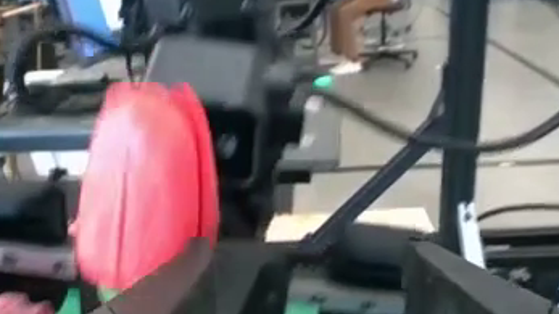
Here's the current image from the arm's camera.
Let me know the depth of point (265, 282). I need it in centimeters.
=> Around 17.4 cm.
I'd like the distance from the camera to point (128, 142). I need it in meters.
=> 0.125 m, roughly.
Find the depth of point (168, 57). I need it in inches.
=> 7.8 in, roughly.
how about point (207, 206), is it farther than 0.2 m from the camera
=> no
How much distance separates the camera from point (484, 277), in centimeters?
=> Estimated at 8.6 cm.
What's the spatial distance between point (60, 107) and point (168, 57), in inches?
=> Somewhere around 40.6 in.
